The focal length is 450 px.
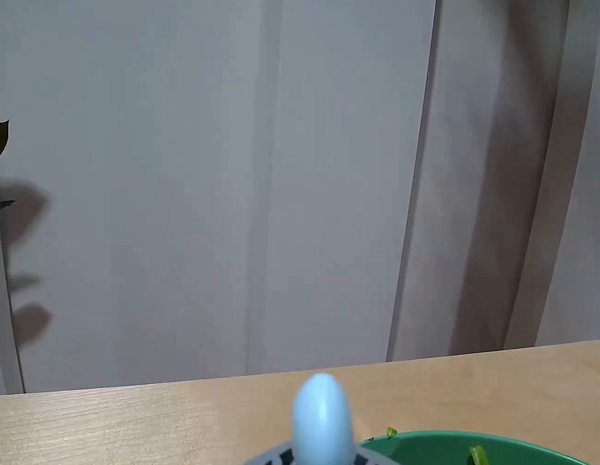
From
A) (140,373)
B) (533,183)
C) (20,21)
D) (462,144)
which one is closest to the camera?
(20,21)

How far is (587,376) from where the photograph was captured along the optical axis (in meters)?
0.53

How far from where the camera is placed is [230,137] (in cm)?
152.7

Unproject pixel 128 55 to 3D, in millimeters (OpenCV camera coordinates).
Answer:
(-511, -533, 1394)

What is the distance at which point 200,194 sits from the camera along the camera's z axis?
5.026 feet

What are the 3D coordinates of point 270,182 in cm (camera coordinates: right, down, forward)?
(-9.2, -15.8, 142.1)

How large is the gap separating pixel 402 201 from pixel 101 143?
3.229 ft

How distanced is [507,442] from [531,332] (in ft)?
6.52

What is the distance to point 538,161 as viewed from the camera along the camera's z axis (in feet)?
6.53

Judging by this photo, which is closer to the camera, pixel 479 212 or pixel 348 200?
pixel 348 200

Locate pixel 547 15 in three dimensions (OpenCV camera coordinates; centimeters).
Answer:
(103.3, -95.0, 186.1)

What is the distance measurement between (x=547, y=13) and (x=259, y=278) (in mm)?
1642

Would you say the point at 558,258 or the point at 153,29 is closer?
the point at 153,29

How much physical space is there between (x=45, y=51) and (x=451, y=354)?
6.453 ft

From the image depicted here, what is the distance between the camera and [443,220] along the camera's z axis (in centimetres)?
188.2

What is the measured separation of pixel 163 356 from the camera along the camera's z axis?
1.59 meters

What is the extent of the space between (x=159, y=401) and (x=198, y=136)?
119.7 centimetres

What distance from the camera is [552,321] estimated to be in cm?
196.2

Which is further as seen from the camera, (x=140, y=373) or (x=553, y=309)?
(x=553, y=309)

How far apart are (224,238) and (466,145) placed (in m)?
1.05

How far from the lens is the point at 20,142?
134.3 cm

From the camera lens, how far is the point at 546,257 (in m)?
1.94

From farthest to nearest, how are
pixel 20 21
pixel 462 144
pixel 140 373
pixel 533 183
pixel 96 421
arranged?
pixel 533 183
pixel 462 144
pixel 140 373
pixel 20 21
pixel 96 421
